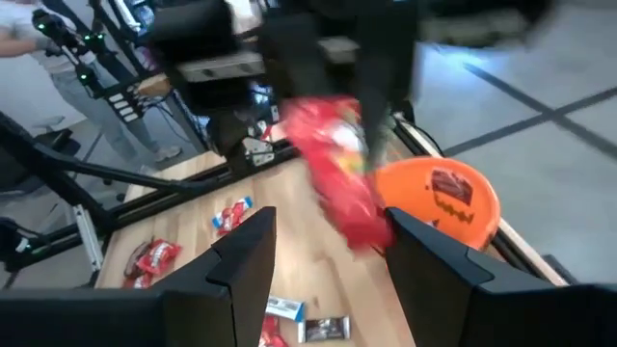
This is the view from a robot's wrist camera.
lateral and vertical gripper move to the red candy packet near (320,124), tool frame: Left: 0.6 cm / up: 3.1 cm.
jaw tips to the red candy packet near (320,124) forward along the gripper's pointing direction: 1.8 cm.
